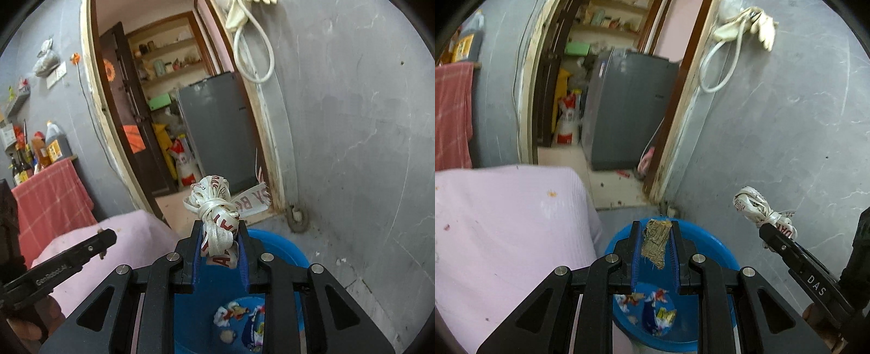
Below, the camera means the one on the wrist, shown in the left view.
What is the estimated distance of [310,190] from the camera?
719 millimetres

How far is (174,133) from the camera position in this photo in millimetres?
1647

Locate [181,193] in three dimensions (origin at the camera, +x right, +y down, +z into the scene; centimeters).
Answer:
(-33.7, 11.3, 160.6)

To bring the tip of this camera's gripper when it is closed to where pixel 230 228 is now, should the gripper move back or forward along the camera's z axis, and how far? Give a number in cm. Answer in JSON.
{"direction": "back", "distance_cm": 1.8}

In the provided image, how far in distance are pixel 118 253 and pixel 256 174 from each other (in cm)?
110.7

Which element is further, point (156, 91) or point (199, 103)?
point (156, 91)

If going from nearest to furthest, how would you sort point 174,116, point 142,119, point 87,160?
point 87,160 < point 142,119 < point 174,116

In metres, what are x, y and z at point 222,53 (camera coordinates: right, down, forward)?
(0.065, -1.239, 1.270)

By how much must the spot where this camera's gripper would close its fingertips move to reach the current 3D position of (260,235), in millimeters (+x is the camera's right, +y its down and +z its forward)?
(84, 68, 174)

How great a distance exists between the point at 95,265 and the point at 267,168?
2.717ft

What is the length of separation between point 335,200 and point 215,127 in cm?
81.9

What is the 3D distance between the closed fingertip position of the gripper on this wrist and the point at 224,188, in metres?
0.04

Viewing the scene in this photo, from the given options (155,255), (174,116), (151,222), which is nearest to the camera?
(155,255)

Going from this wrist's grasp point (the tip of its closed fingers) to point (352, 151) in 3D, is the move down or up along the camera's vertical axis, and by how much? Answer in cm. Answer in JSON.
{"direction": "up", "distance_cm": 12.8}

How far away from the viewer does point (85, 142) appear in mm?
626

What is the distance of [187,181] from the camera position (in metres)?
1.69

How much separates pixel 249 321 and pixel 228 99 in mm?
1140

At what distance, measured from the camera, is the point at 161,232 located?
1.191 ft

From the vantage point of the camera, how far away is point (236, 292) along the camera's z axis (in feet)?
1.32

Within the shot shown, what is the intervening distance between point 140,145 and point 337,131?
1.48m

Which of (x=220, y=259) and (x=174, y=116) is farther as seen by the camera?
(x=174, y=116)

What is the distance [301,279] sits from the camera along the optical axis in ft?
0.20

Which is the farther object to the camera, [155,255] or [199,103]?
[199,103]

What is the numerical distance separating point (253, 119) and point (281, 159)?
9.72 inches

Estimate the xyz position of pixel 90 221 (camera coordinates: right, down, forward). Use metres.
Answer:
(-0.601, 0.191, 0.622)

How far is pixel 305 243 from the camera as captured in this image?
2.225ft

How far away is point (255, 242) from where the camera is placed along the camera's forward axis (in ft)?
0.30
